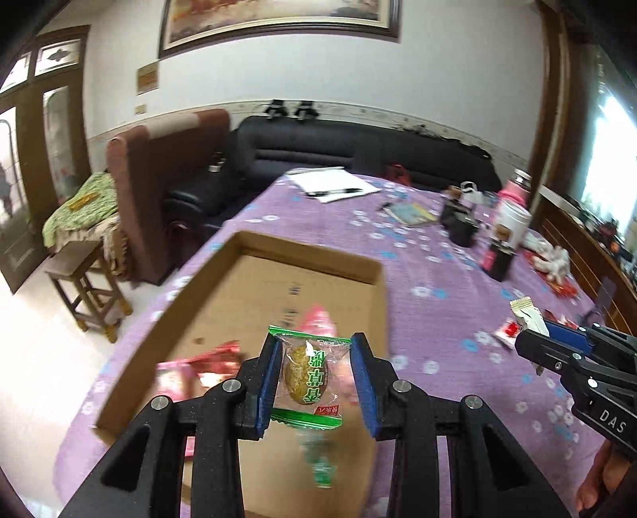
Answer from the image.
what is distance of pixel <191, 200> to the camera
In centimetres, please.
109.0
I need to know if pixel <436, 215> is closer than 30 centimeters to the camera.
no
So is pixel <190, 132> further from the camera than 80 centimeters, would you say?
yes
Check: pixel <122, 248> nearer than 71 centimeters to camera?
no
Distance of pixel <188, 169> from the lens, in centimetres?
121.8
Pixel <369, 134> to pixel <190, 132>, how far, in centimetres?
107.3
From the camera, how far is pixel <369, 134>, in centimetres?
129.2
